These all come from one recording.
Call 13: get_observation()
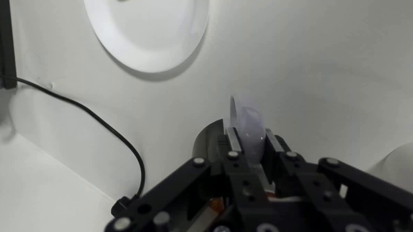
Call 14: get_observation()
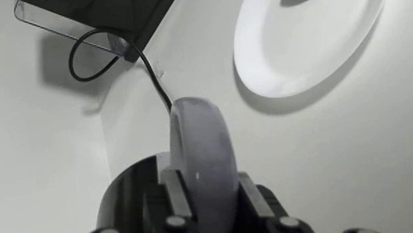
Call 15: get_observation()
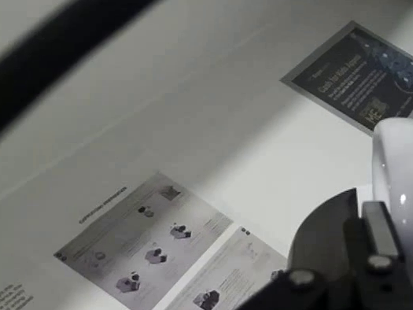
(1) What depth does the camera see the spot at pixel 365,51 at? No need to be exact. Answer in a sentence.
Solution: The z-distance from the camera to the spot at pixel 365,51 is 102 cm.
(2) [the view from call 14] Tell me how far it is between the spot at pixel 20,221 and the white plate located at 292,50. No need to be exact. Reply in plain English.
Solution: Straight-line distance, the spot at pixel 20,221 to the white plate located at 292,50: 41 cm.
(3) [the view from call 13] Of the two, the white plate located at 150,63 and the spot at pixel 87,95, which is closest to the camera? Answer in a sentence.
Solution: Comparing the white plate located at 150,63 with the spot at pixel 87,95, the nearer to the camera is the white plate located at 150,63.
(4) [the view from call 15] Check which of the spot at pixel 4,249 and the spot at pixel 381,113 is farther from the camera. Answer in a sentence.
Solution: Of the two, the spot at pixel 4,249 and the spot at pixel 381,113, the farther is the spot at pixel 381,113.
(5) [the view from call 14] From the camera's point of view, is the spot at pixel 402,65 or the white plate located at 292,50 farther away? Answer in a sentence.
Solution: Between the white plate located at 292,50 and the spot at pixel 402,65, the one lying at greater depth is the white plate located at 292,50.
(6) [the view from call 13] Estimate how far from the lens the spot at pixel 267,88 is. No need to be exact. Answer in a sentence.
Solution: In camera coordinates, the spot at pixel 267,88 has a depth of 29 cm.
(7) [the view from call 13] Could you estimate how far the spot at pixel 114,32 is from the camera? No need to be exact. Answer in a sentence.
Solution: The distance between the lens and the spot at pixel 114,32 is 33 cm.
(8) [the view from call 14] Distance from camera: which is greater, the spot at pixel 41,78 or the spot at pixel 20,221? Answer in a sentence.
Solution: Comparing the spot at pixel 41,78 with the spot at pixel 20,221, the object at greater depth is the spot at pixel 41,78.
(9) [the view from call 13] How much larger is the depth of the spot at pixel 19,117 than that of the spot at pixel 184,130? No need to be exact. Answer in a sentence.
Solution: The distance from the camera to the spot at pixel 19,117 exceeds that to the spot at pixel 184,130 by 17 cm.
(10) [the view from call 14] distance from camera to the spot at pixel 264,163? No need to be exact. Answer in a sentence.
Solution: Looking through the camera, the spot at pixel 264,163 is about 48 cm away.
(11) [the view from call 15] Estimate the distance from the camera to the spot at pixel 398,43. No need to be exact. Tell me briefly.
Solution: The depth of the spot at pixel 398,43 is 106 cm.
